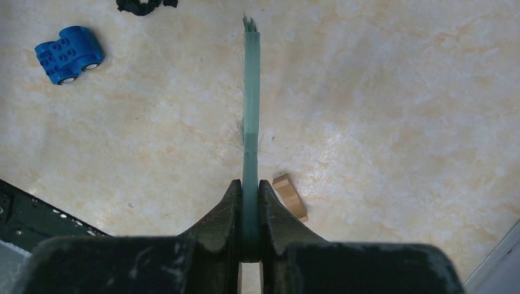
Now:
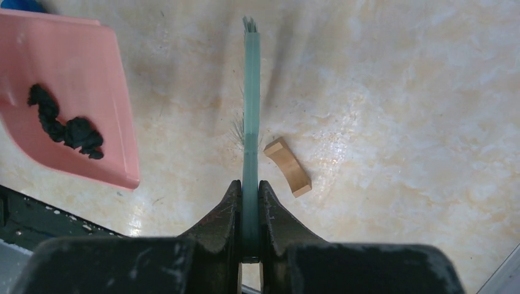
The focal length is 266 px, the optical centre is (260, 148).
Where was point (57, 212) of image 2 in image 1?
[63, 216]
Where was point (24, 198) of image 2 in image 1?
[32, 199]
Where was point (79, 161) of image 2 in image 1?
moved
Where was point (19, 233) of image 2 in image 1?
[19, 232]
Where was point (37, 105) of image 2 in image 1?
moved
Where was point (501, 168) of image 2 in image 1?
[456, 219]
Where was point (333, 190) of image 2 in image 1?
[324, 222]
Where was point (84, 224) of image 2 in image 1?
[89, 230]
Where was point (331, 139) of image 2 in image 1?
[328, 180]
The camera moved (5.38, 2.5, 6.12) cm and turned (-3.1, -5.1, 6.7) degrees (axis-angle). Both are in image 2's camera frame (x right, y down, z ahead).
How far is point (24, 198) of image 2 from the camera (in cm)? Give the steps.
Match in image 1: (32, 199)
Lens distortion: small
With the camera's turn undone = (32, 199) rotated by (3.1, 5.1, -6.7) degrees = (78, 204)
Disparity in x = 78 - 24 = 54 px
Pixels from centre = 78 - 260 = -182 px
Depth = (focal length · move right - pixels from centre · move ahead) / disparity = (266 · 5.38 - (-182) · 6.12) / 54 = (1431.08 - (-1113.84)) / 54 = 2544.92 / 54 = 47.1 cm
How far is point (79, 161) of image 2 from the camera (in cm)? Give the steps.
Match in image 1: it moved, so can't triangulate
Estimated depth ≈ 26.1 cm
